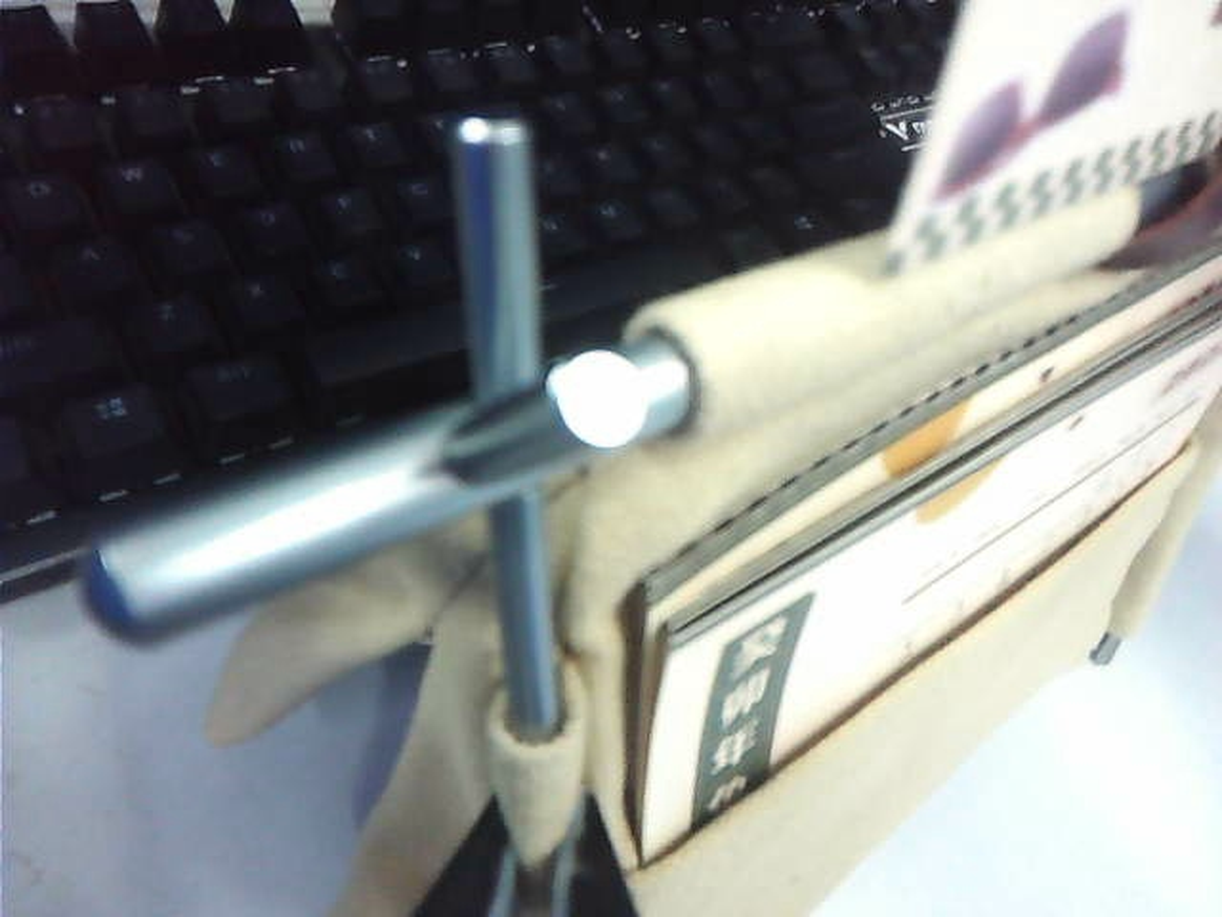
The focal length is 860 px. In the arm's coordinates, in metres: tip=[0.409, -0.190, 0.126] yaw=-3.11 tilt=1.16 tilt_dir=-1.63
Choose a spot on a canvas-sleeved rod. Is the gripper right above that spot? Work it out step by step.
Canvas-sleeved rod: pixel (501, 384)
Going straight down, the gripper lands at: (542, 808)
Gap right in the picture ~ -0.012 m
Gap up in the picture ~ 0.020 m
Picture right, in the arm's axes = (cos(yaw), sin(yaw)) = (cos(-3.11), sin(-3.11)) = (-1.000, -0.032)
Picture up, in the arm's axes = (-sin(yaw), cos(yaw)) = (0.032, -1.000)
Move = gap right * picture right + gap up * picture up = -0.012 * (-1.000, -0.032) + 0.020 * (0.032, -1.000) = (0.013, -0.020) m
Goal = tip + move = (0.409, -0.190) + (0.013, -0.020) = (0.422, -0.210) m
Distance to move = sqrt(0.013**2 + (-0.020)**2) = 0.024 m
Lined up (within 0.02 m)? 0.024 >= 0.02, so no
